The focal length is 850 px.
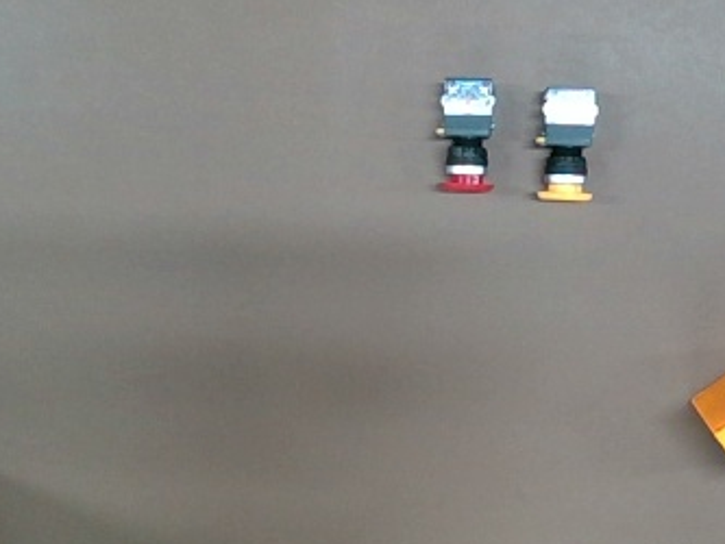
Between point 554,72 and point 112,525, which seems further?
point 112,525

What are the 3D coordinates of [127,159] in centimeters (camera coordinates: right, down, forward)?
(-17.1, -8.3, 64.2)

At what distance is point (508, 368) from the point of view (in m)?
0.62

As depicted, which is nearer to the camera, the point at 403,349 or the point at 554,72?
the point at 554,72

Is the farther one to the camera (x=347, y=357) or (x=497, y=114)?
(x=347, y=357)

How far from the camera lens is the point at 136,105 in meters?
0.63

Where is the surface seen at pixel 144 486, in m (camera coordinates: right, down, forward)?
(-0.169, 0.169, 0.686)

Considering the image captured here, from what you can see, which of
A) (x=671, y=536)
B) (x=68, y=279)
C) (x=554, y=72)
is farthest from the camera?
(x=68, y=279)

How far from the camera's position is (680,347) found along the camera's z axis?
1.957ft

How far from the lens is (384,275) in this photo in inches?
24.60

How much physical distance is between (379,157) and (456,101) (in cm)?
7.4

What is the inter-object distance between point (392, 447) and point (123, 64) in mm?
346

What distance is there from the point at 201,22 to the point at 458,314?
0.917 feet

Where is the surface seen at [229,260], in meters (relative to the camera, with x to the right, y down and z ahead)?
(-0.097, -0.009, 0.642)

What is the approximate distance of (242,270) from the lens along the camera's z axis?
0.64 m

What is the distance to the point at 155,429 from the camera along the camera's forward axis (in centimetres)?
67.5

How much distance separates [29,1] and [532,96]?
369 millimetres

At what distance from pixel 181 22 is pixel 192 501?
0.36m

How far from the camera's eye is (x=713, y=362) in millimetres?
594

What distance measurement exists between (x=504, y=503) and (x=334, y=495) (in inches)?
5.18

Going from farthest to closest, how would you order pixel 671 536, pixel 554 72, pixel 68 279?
pixel 68 279 → pixel 671 536 → pixel 554 72

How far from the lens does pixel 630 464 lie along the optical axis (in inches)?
24.34

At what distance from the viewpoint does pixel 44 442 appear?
692 millimetres
